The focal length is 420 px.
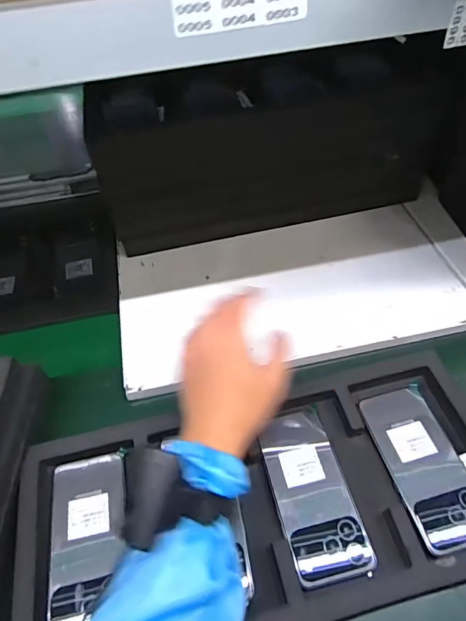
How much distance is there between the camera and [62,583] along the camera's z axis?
39.3 centimetres

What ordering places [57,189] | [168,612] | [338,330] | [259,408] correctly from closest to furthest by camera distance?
[168,612]
[259,408]
[338,330]
[57,189]

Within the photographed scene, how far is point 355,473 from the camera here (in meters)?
0.451

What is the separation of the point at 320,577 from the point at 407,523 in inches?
3.88

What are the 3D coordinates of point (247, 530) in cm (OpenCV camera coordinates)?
(1.4, 21.7, 41.6)

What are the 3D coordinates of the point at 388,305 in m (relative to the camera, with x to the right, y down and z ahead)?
(0.214, -0.006, 0.587)

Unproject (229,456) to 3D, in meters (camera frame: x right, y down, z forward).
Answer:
(-0.003, 0.122, 0.352)

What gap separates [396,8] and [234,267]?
1.233 ft

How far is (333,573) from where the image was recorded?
38.8 cm

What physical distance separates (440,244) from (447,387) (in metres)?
0.272

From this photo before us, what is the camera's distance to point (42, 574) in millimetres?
392

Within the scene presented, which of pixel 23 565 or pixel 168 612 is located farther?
pixel 23 565

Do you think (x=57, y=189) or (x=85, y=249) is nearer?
(x=85, y=249)

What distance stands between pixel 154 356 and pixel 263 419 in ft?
0.720

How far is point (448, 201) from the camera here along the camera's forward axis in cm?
68.3

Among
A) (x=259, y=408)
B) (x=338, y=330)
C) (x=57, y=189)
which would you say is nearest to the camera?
(x=259, y=408)

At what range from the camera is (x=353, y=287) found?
2.012 ft

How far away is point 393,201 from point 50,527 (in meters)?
0.653

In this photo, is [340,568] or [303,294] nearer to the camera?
[340,568]

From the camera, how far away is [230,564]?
34.2 cm

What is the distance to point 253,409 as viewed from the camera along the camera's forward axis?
367 millimetres

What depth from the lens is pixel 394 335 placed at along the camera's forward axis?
55.5 cm

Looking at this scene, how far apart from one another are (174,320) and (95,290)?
13.5 centimetres
